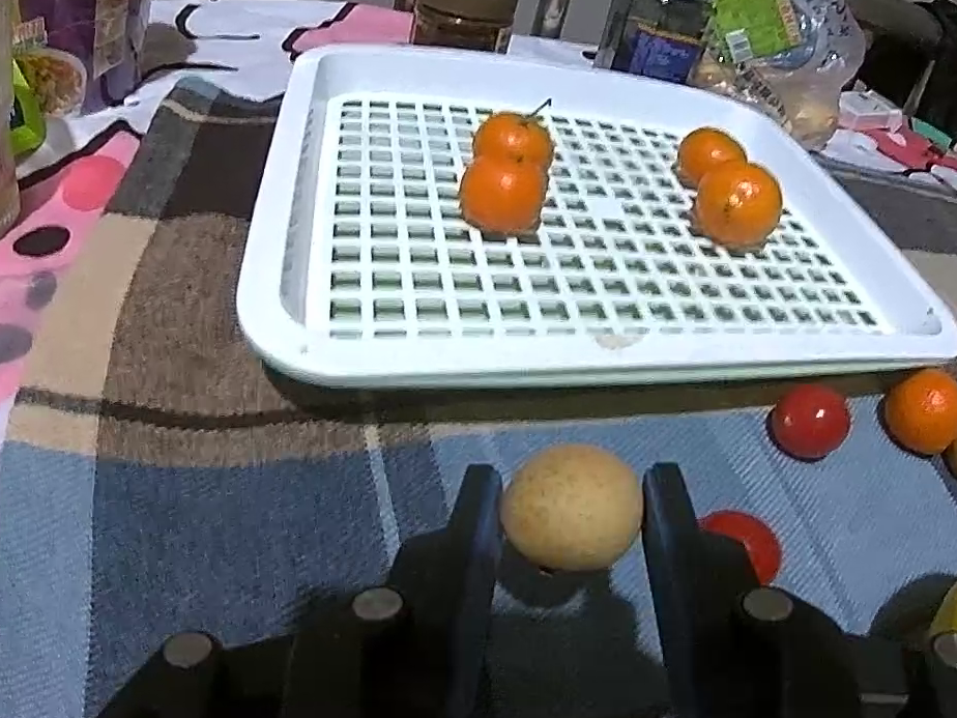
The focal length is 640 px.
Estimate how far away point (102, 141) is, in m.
0.260
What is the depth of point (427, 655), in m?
0.072
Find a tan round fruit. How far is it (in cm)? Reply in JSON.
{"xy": [572, 508], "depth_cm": 10.8}
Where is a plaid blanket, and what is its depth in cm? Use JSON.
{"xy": [186, 497], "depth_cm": 15.6}
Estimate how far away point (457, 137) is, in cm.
33.0
